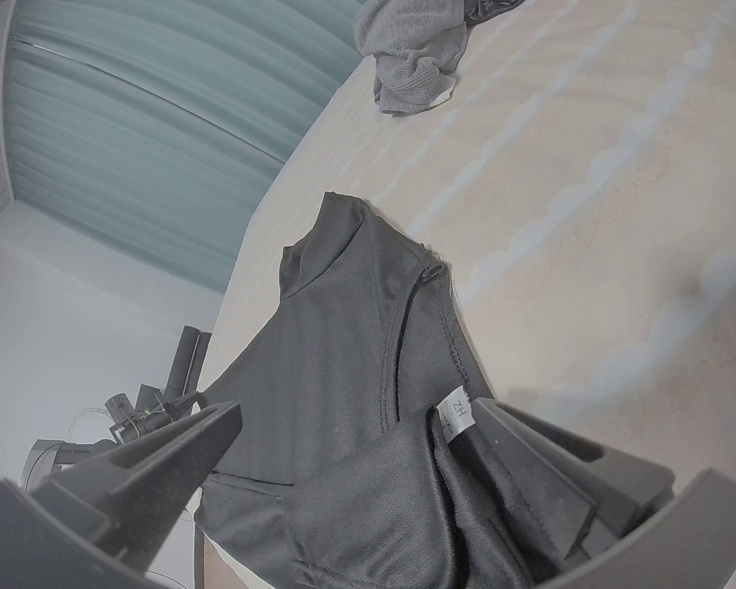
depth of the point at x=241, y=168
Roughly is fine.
Along the camera's viewing axis, the point at x=241, y=168 is 5 feet out.
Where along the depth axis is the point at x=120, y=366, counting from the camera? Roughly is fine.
In this image, the depth of the point at x=120, y=366 is roughly 5 feet.
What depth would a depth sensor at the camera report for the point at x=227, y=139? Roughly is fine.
Along the camera's viewing axis, the point at x=227, y=139 is 4 feet out.
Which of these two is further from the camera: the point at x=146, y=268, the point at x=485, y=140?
Of the point at x=146, y=268 and the point at x=485, y=140, the camera is farther from the point at x=146, y=268.
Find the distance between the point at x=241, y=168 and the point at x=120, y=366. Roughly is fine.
The point at x=120, y=366 lies at a distance from the point at x=241, y=168 of about 6 feet.
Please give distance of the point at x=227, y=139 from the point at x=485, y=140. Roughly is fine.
Going straight from the point at x=227, y=139 to the point at x=485, y=140 covers 5 feet.
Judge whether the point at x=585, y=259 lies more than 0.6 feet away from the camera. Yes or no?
no
